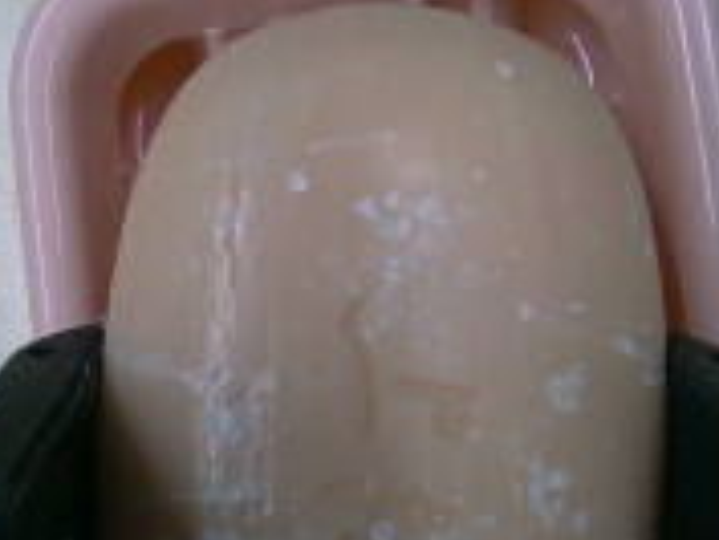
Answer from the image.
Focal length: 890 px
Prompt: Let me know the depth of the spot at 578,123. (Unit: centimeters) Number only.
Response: 8.3

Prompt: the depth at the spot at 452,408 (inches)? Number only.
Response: 2.8

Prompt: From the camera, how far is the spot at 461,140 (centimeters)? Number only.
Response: 7.7

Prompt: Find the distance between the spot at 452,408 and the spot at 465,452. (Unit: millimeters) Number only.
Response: 4

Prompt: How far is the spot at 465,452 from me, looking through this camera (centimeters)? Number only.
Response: 7.1

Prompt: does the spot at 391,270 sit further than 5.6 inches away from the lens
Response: no

